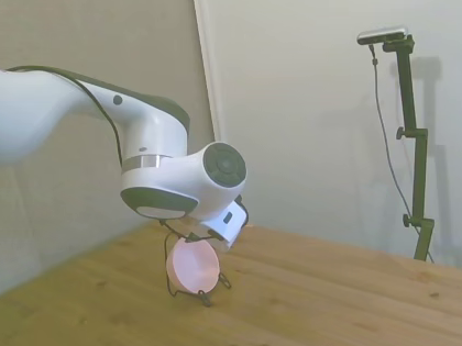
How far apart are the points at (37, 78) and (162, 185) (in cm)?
20.3
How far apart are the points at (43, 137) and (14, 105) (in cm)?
5.0
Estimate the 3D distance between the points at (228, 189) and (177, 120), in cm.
13.6
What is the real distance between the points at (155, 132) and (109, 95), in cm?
8.2
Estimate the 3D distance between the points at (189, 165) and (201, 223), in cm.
14.8
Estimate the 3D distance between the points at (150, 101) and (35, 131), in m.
0.195
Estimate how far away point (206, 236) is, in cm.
79.5
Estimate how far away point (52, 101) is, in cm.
49.8
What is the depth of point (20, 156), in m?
0.473
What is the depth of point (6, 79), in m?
0.460
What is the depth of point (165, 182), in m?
0.595
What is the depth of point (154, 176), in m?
0.594
